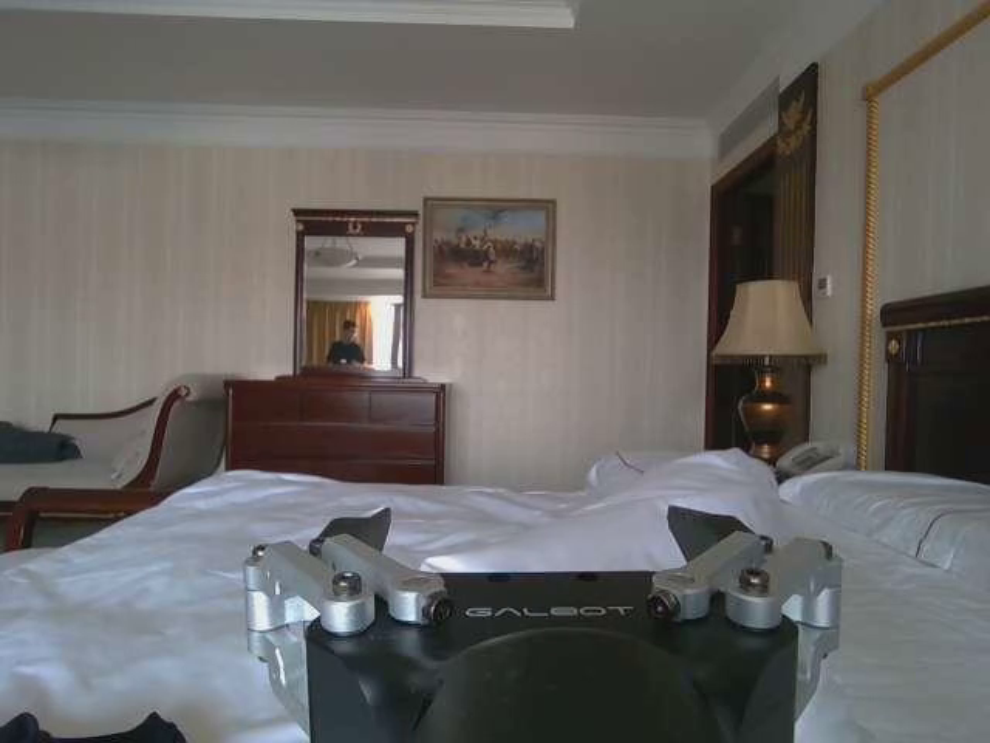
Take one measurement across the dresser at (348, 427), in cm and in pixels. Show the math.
Physical size ≈ 113.0 cm
Edge pixels: (227, 421), (442, 432)
Size in the image = √((442 - 227)² + (432 - 421)²) = 215 px
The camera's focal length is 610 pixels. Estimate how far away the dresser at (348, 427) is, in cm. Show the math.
Depth = focal length × physical size / size in the image = 610 × 113.0 / 215 = 320.6 cm
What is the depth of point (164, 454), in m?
2.965
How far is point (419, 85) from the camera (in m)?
3.314
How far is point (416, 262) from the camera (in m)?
3.685
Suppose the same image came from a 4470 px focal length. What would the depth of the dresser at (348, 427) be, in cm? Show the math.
Depth = focal length × physical size / size in the image = 4470 × 113.0 / 215 = 2349.3 cm
